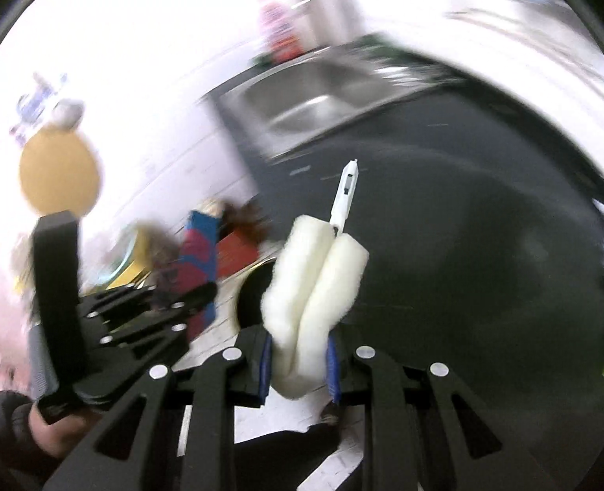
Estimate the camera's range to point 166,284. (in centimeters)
About 17.1 cm.
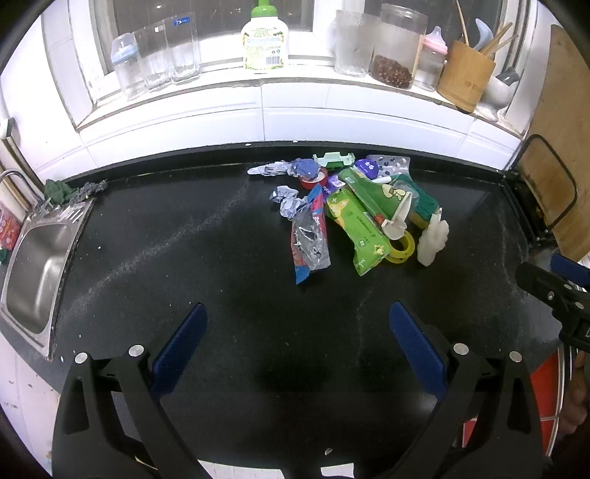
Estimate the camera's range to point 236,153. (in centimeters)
About 40.8 cm.
